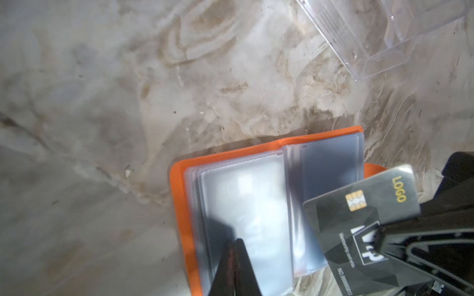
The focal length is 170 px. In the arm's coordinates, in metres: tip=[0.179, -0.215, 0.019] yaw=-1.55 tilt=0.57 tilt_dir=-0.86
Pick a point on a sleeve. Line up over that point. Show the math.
Sleeve: pixel (244, 205)
Going straight down, the gripper lands at: (223, 238)
Error right in the image ≈ 0.008 m
Error up in the image ≈ 0.024 m
Image right, in the arm's axes = (cos(yaw), sin(yaw)) = (cos(-1.55), sin(-1.55)) = (0.021, -1.000)
Image up, in the arm's axes = (-sin(yaw), cos(yaw)) = (1.000, 0.021)
Move = error right * image right + error up * image up = 0.008 * (0.021, -1.000) + 0.024 * (1.000, 0.021) = (0.024, -0.007) m
Target = tip + move = (0.179, -0.215) + (0.024, -0.007) = (0.203, -0.222) m
Length of the move = sqrt(0.024^2 + (-0.007)^2) = 0.025 m
Lined up already (within 0.02 m)? 0.025 >= 0.02, so no
